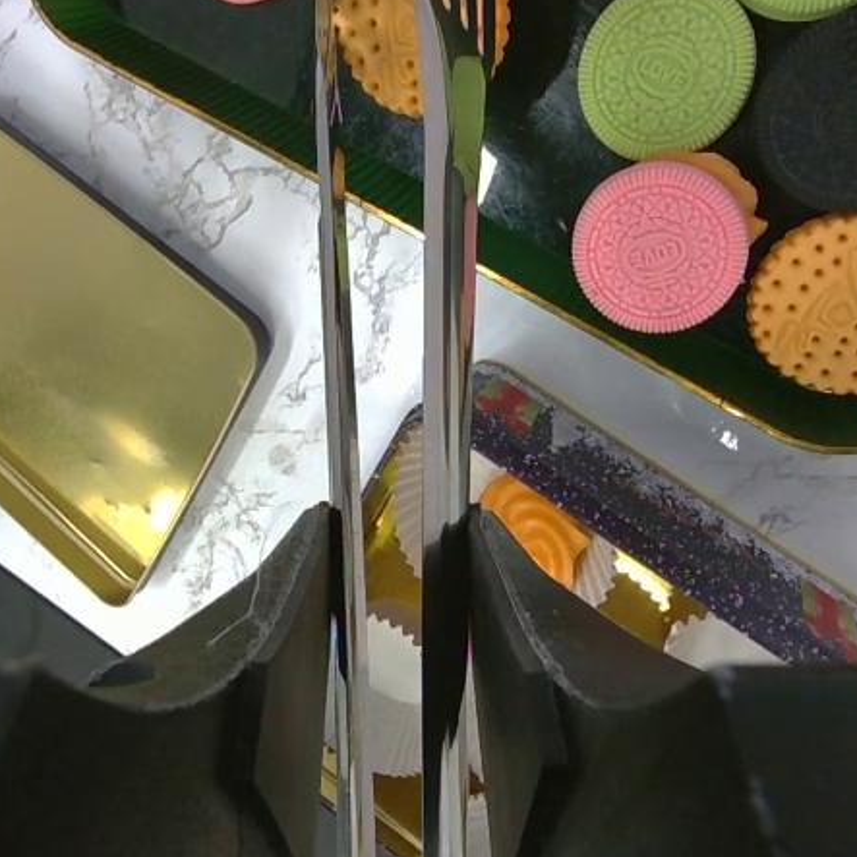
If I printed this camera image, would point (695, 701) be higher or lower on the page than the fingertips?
Lower.

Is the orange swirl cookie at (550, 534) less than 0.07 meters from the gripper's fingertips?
No.

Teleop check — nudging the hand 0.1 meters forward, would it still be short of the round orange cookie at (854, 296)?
No.

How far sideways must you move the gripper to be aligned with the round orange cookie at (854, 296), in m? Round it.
Right: 0.12 meters.

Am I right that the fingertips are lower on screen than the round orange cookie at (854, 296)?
Yes.

